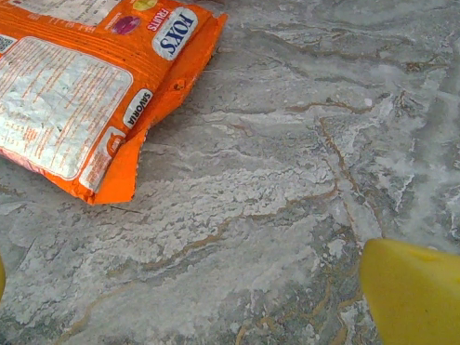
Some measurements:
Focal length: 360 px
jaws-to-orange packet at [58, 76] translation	56 millimetres to the left, 20 millimetres up and 91 millimetres forward
